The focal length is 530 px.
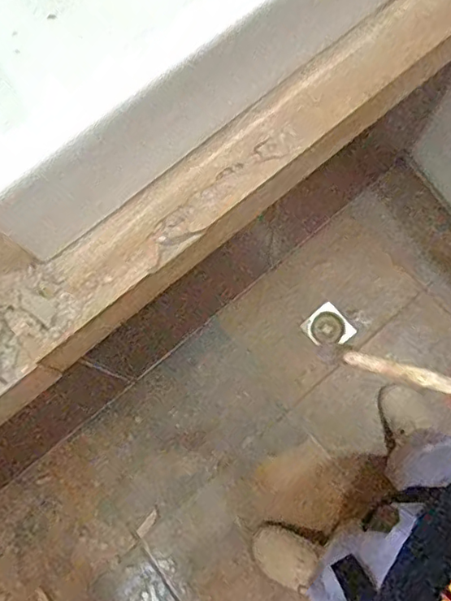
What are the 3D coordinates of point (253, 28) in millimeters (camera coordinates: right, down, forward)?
(32, -305, 575)

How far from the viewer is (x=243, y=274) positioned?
1361 mm

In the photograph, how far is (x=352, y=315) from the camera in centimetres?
137.8

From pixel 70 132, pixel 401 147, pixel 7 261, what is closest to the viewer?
pixel 70 132

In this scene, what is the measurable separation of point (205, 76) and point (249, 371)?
0.890m

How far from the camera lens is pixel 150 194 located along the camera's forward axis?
584 mm

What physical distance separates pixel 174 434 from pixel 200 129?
89.8 centimetres

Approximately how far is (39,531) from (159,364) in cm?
47.5

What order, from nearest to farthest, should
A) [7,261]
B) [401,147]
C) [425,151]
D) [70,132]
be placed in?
[70,132] → [7,261] → [425,151] → [401,147]

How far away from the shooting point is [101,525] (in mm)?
1280

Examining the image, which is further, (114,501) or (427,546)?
(114,501)

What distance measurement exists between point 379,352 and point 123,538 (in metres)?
0.764

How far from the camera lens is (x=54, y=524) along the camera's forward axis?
1.283 metres

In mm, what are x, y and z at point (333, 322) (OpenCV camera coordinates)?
(279, 56, 1376)

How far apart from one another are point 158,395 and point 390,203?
78.6 cm

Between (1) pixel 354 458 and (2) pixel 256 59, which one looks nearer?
(2) pixel 256 59

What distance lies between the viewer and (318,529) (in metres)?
1.267

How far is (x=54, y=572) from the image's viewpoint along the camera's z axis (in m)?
1.266

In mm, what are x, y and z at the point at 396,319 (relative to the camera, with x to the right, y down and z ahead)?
(440, 48, 1377)

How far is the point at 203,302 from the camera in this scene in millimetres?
1350

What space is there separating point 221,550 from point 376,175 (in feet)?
3.291

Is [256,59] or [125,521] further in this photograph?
[125,521]

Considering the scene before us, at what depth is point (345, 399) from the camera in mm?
1318
